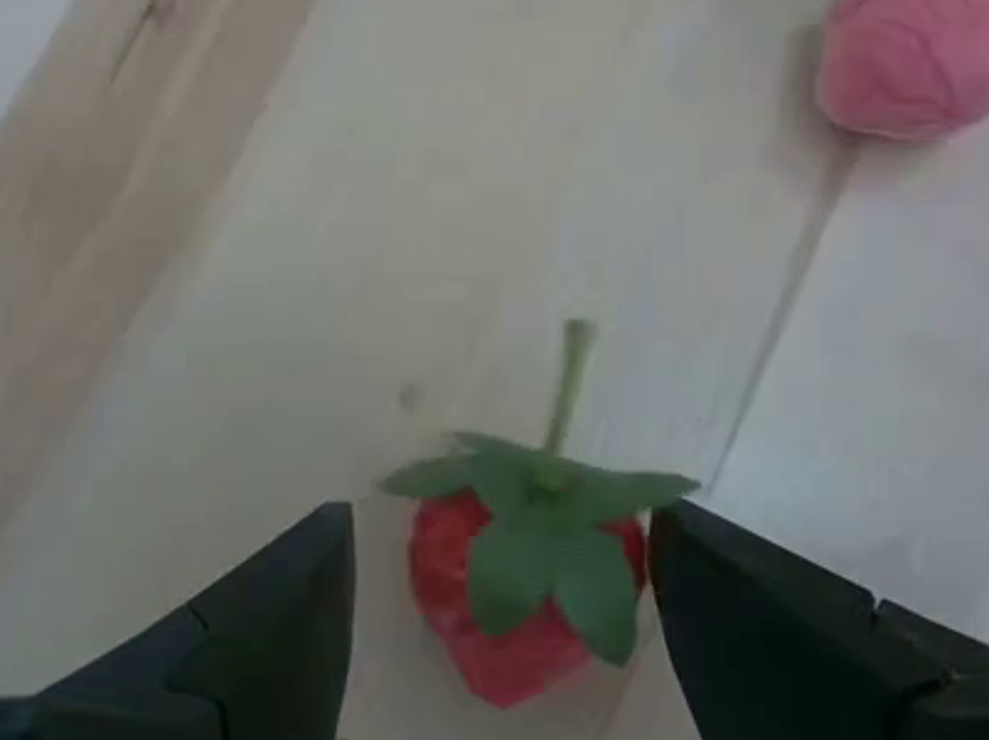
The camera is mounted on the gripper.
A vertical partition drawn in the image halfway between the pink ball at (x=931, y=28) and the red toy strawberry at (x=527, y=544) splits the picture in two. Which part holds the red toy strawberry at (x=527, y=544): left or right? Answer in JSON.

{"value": "left"}

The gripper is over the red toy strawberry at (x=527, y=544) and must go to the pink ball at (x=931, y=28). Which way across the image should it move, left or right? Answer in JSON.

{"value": "right"}

